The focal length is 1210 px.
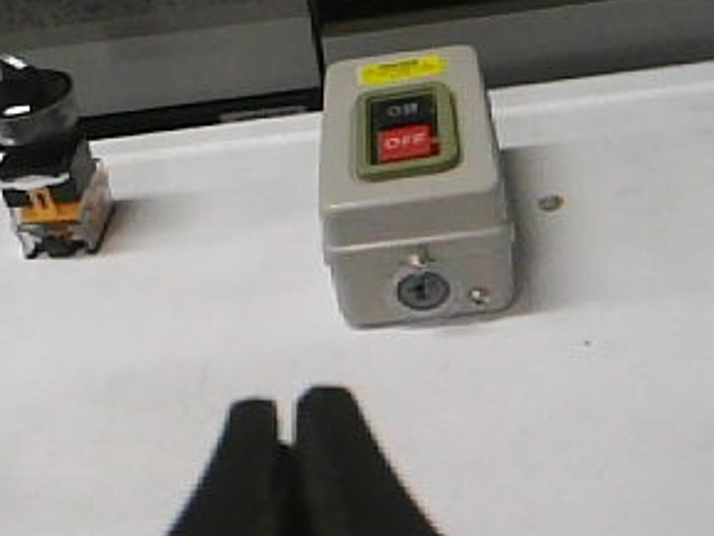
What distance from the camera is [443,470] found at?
1.136ft

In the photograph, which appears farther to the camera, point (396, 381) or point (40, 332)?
point (40, 332)

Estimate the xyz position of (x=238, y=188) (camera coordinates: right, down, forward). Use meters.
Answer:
(-0.047, -0.031, 0.482)

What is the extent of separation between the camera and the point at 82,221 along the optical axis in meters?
0.450

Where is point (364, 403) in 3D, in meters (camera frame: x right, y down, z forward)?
(0.002, 0.041, 0.372)

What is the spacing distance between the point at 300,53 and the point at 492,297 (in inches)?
6.90

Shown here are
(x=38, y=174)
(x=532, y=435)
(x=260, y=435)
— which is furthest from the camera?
(x=38, y=174)

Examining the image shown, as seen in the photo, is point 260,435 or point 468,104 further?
point 468,104

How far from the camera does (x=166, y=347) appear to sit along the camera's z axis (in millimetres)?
408

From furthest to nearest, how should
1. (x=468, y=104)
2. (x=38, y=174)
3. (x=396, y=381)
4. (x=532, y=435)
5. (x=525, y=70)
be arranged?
(x=525, y=70) → (x=38, y=174) → (x=468, y=104) → (x=396, y=381) → (x=532, y=435)

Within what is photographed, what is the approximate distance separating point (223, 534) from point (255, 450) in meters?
0.014

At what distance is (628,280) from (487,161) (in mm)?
64

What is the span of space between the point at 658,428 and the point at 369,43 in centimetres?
22.7

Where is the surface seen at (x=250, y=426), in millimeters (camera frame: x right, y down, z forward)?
(-9, 14, 106)

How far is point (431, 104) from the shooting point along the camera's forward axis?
0.406 meters

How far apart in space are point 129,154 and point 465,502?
0.246 meters

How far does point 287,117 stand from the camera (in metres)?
0.525

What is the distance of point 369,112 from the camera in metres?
0.409

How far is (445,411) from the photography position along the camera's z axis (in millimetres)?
365

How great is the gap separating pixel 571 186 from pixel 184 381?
0.159m

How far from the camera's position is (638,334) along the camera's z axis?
1.246 ft

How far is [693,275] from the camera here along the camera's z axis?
39.9 centimetres

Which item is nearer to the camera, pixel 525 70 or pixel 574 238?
pixel 574 238
